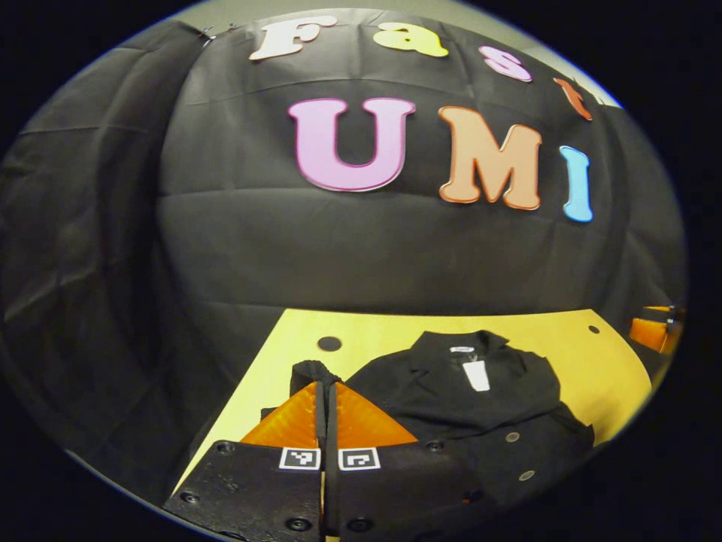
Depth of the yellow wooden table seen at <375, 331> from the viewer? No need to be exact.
About 51cm.
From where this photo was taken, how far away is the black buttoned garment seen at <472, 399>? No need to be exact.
About 29cm.
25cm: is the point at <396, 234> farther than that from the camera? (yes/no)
Yes.
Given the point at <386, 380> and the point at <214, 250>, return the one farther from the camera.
The point at <214, 250>.
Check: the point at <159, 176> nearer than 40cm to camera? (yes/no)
No.
